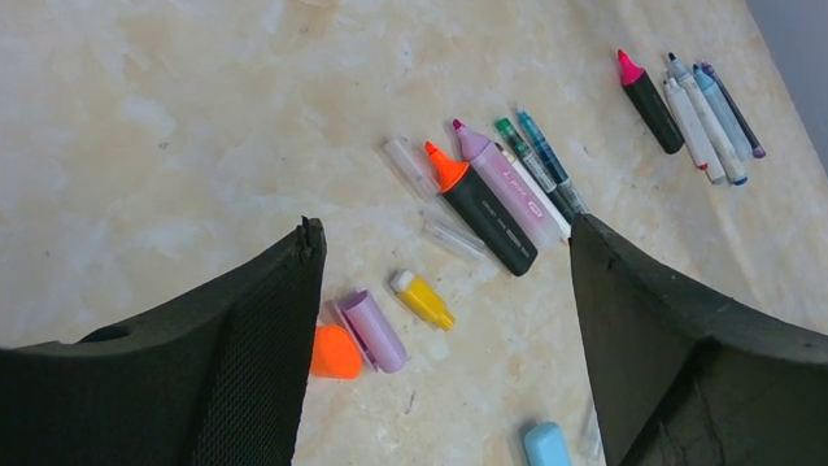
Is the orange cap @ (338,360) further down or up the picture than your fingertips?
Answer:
down
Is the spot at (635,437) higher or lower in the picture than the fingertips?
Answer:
lower
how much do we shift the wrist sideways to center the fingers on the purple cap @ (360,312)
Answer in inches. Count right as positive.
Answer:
-1.7
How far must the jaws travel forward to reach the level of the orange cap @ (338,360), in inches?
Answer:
0.4
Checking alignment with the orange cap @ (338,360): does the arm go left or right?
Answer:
left
